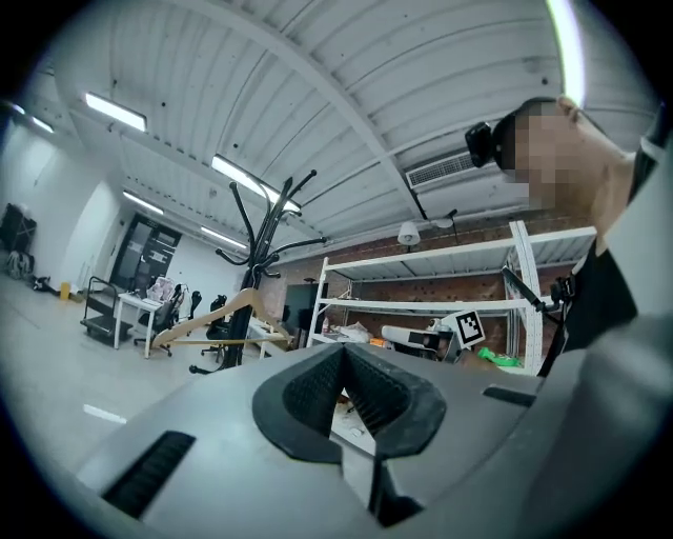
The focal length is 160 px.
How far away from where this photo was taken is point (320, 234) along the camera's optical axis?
3.330m

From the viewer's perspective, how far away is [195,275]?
3.978m

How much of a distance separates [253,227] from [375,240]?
2920mm

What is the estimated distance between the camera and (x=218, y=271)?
451.0 centimetres

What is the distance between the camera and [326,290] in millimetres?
2086

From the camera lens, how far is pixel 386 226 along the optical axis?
245.9 cm

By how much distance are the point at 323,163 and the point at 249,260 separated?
5.738 feet

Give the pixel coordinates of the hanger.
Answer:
(216, 316)

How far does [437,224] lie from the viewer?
1.314 metres

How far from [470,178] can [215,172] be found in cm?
332.8

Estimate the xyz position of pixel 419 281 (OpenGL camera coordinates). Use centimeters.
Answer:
(97.5, -17.6, -180.1)

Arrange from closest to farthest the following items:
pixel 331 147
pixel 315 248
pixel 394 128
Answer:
pixel 394 128
pixel 331 147
pixel 315 248

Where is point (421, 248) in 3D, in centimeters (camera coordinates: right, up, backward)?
(107.2, 23.6, -192.1)

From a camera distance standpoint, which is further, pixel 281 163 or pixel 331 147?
pixel 281 163

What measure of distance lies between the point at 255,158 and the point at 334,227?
1823mm

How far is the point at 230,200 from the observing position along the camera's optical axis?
2.606 m

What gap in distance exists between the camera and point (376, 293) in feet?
7.013

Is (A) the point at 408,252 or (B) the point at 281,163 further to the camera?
(B) the point at 281,163
